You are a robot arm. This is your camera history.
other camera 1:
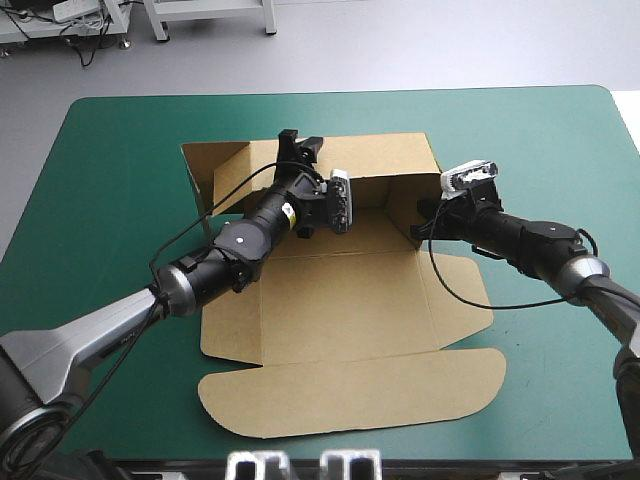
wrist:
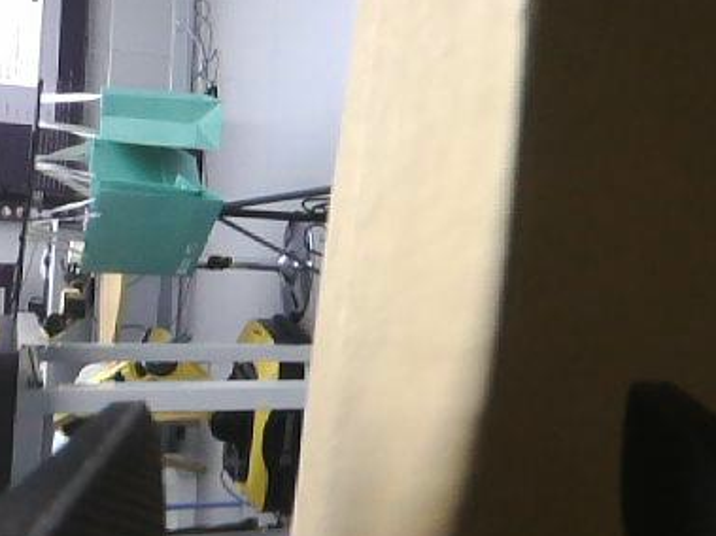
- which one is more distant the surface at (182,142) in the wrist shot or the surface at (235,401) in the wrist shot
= surface at (182,142) in the wrist shot
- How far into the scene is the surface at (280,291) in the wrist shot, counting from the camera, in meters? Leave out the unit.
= 4.25
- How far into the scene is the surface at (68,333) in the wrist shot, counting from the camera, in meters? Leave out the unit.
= 3.90
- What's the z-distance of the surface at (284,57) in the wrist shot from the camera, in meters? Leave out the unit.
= 4.27
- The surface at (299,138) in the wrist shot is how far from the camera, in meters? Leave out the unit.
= 3.98
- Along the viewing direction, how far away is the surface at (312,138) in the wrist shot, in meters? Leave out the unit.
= 3.84
